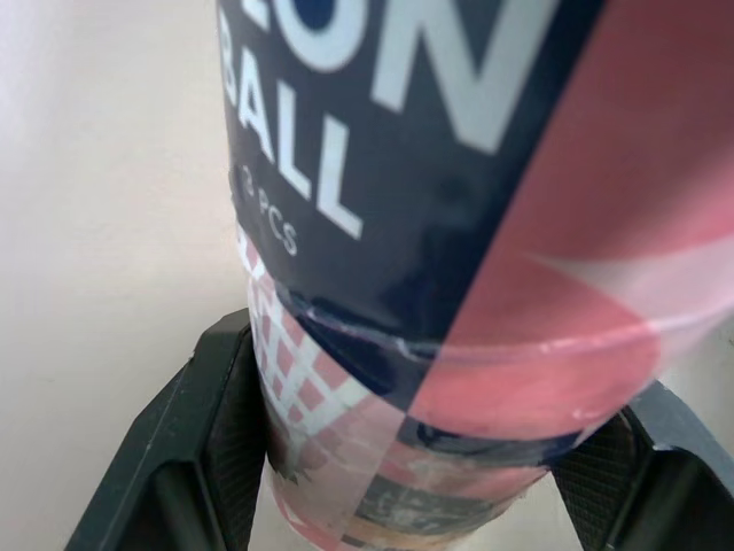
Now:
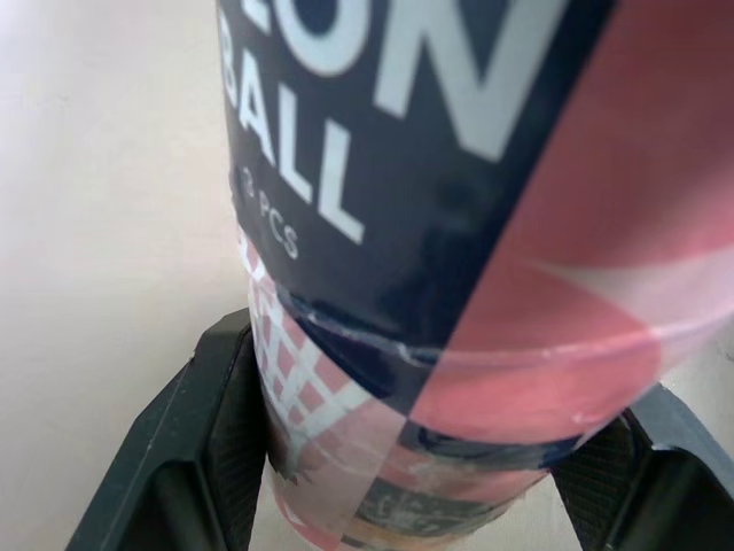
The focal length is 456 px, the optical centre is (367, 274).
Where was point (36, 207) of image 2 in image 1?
[32, 212]
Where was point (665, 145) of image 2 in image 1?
[671, 137]
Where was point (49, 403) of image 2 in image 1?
[57, 410]
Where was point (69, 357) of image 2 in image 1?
[74, 363]
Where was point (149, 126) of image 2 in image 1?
[142, 124]
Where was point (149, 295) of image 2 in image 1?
[150, 297]
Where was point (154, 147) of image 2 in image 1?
[147, 145]
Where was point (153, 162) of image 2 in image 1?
[147, 161]
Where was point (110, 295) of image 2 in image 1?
[111, 299]
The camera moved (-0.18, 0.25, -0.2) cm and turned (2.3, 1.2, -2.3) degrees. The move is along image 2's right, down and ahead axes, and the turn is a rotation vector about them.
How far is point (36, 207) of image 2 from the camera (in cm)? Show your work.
Same point in image 1: (32, 212)
Lens distortion: small
With the camera's turn undone = (32, 212) rotated by (-2.3, -1.2, 2.3) degrees = (21, 216)
Shift in x = 21 - 36 = -15 px
Pixels from centre = 21 - 367 = -346 px
Depth = (focal length · move right - pixels from centre · move ahead) / shift = (456 · (-0.18) - (-346) · (-0.2)) / (-15) = (-82.08 - 69.2) / (-15) = -151.28 / (-15) = 10.1 cm
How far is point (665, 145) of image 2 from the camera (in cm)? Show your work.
Same point in image 1: (671, 137)
Lens distortion: small
With the camera's turn undone = (671, 137) rotated by (-2.3, -1.2, 2.3) degrees = (659, 170)
Shift in y = 170 - 145 = 25 px
Pixels from centre = 170 - 274 = -104 px
Depth = (focal length · move down - pixels from centre · move ahead) / shift = (456 · 0.25 - (-104) · (-0.2)) / 25 = (114 - 20.8) / 25 = 93.2 / 25 = 3.7 cm
